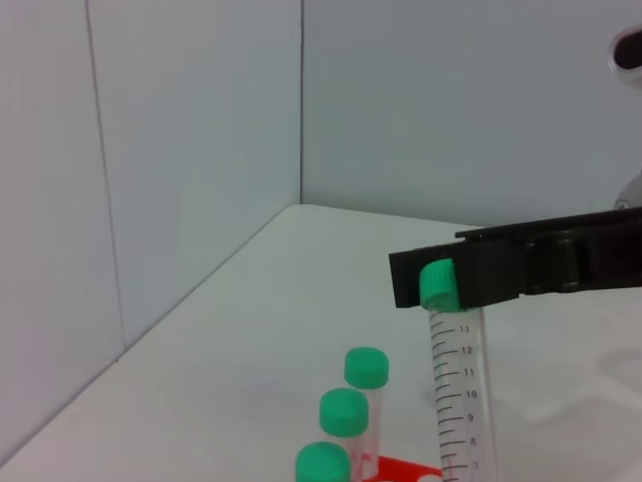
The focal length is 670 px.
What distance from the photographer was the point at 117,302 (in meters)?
0.484

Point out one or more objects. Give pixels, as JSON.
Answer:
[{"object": "test tube", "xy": [459, 404]}]

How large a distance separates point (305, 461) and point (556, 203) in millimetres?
565

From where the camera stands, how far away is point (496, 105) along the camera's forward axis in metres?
0.712

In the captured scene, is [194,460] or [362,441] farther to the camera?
[194,460]

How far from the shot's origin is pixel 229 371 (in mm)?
489

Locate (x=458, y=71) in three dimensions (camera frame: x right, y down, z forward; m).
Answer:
(0.144, -0.178, 0.710)

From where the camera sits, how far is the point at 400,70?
0.727 meters

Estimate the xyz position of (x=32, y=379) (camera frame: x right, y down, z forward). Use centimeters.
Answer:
(-17.6, 8.5, 41.1)

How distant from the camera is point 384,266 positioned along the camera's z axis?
25.94 inches

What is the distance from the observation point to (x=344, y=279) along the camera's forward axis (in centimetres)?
63.1

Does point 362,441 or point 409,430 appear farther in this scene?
point 409,430

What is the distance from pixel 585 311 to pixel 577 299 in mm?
22

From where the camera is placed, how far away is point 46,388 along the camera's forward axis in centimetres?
42.6

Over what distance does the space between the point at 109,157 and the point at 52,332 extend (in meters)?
0.119

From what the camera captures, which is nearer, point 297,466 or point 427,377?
point 297,466

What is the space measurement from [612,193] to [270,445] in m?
0.477

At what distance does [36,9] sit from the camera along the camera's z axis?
1.198ft
